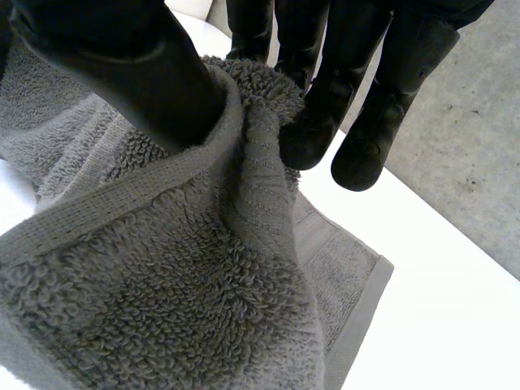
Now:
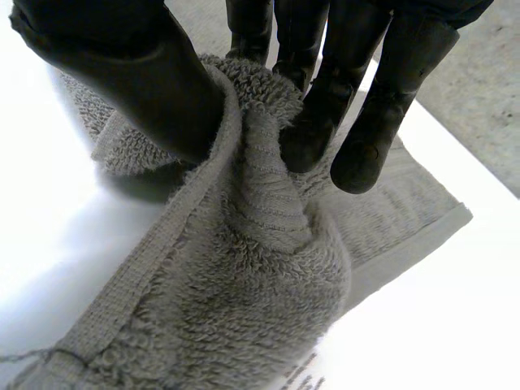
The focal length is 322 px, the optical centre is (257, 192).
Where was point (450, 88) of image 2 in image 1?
[416, 159]
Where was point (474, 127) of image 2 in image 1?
[443, 194]
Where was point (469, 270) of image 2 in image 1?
[451, 351]
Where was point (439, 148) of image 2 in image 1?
[412, 217]
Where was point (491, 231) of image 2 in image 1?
[471, 302]
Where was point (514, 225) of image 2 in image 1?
[493, 291]
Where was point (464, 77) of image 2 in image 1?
[427, 149]
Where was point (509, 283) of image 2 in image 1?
[494, 361]
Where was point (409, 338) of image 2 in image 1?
out of view
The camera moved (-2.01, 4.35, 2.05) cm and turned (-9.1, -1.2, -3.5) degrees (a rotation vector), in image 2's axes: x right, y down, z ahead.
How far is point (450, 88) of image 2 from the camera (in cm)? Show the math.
In image 1: (416, 159)
Lens distortion: small
Corrected for the turn = (416, 159) rotated by (9.1, 1.2, 3.5) degrees = (432, 116)
Parallax in y = 116 − 88 = 28 px
Pixels from centre = 116 − 192 = -76 px
Depth = (focal length × move down − pixels from centre × move ahead) / parallax = (322 × 4.35 − (-76) × 2.05) / 28 = (1400.7 − (-155.8)) / 28 = 1556.5 / 28 = 55.6 cm
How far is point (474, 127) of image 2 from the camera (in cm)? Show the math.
In image 1: (443, 194)
Lens distortion: small
Corrected for the turn = (443, 194) rotated by (9.1, 1.2, 3.5) degrees = (455, 154)
Parallax in y = 154 − 127 = 27 px
Pixels from centre = 154 − 192 = -38 px
Depth = (focal length × move down − pixels from centre × move ahead) / parallax = (322 × 4.35 − (-38) × 2.05) / 27 = (1400.7 − (-77.9)) / 27 = 1478.6 / 27 = 54.8 cm
